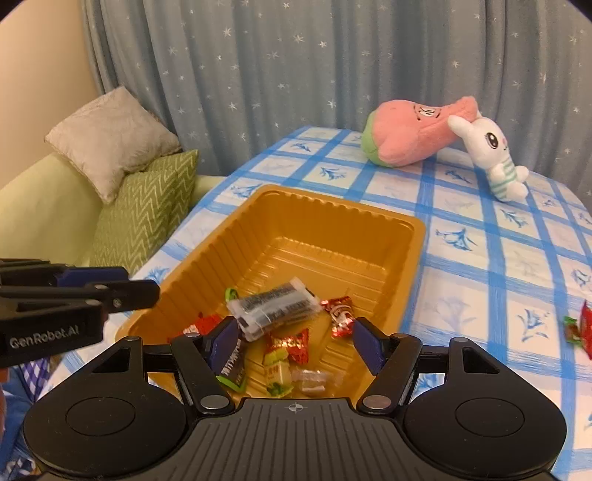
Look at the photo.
less depth (the surface at x=265, y=324 vs the surface at x=287, y=75): The surface at x=265, y=324
viewer distance to the surface at x=304, y=67: 25.2 in
the surface at x=392, y=225 ↔ the surface at x=296, y=209 distance: 4.7 in
depth reading for the surface at x=371, y=262: 12.9 in
the surface at x=265, y=324 to the surface at x=371, y=262 straight line: 6.2 in
depth reading for the surface at x=392, y=225: 11.6 in
estimated depth of the surface at x=443, y=288: 11.4 in
the surface at x=296, y=209 distance to camera: 13.6 in
